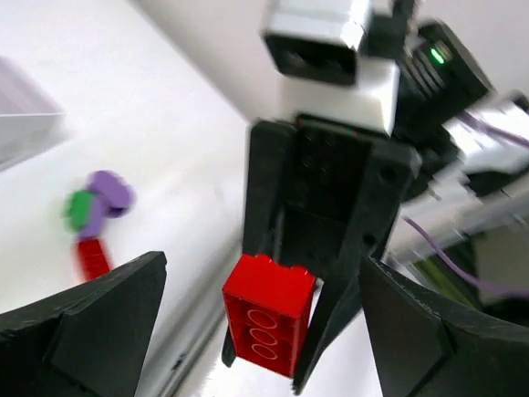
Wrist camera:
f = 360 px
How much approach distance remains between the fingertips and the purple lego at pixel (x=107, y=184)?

26.3 cm more.

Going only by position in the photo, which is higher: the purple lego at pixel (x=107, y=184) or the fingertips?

The purple lego at pixel (x=107, y=184) is higher in the photo.

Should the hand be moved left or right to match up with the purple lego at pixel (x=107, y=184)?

That's left.

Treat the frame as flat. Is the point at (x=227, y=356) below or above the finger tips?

In the frame, the point at (x=227, y=356) is below the finger tips.

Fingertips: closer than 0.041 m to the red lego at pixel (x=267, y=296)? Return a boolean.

true

